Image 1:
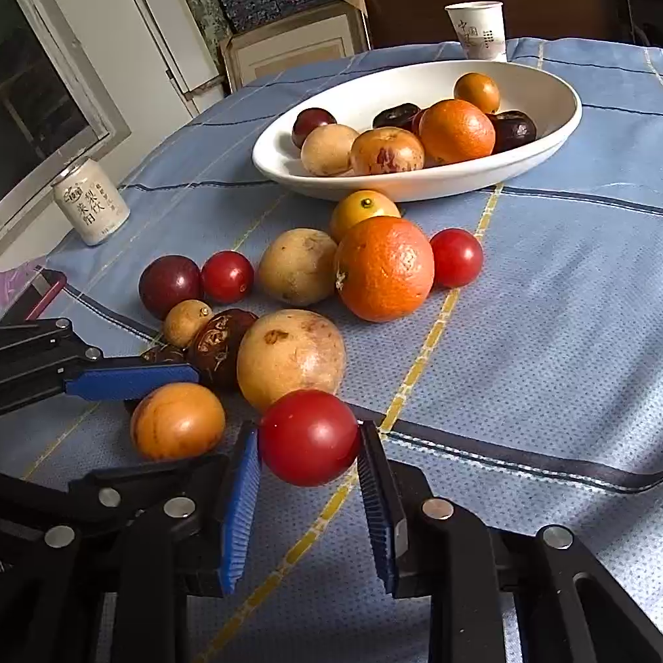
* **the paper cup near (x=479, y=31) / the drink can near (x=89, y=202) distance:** 48 centimeters
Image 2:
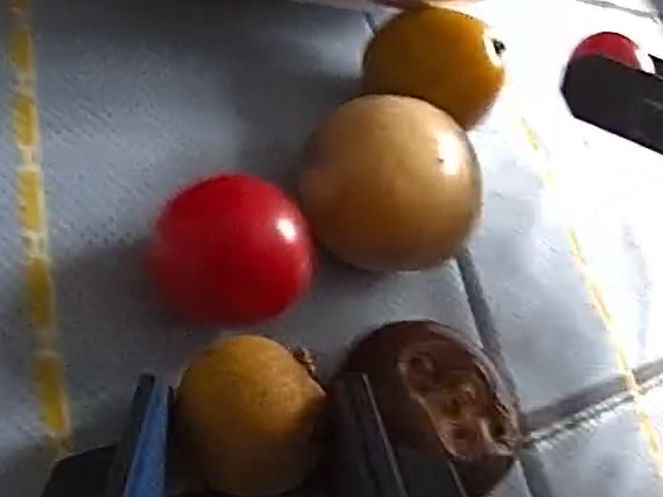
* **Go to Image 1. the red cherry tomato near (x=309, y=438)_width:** 3 centimeters
